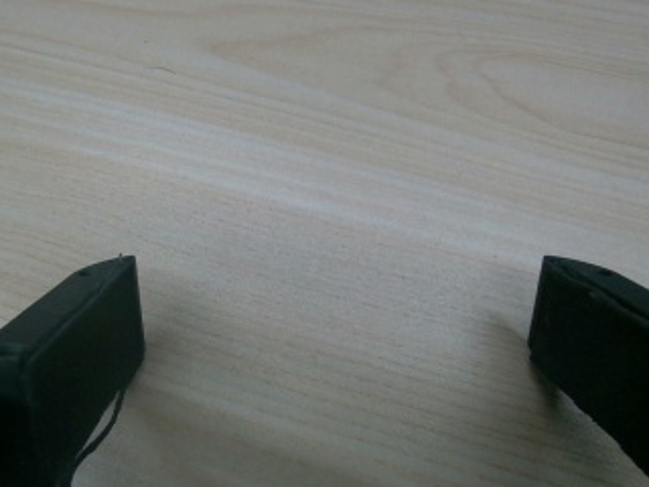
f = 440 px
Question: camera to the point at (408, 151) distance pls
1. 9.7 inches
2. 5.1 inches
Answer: 2

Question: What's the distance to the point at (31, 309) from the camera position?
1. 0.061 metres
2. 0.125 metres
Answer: 1

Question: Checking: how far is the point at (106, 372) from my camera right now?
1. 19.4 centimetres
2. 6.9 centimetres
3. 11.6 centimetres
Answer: 2

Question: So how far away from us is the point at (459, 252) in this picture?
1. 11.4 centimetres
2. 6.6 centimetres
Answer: 1

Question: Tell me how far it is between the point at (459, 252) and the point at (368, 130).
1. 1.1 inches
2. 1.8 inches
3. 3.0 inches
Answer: 2

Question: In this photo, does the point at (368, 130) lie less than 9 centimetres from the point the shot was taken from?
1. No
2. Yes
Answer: 1

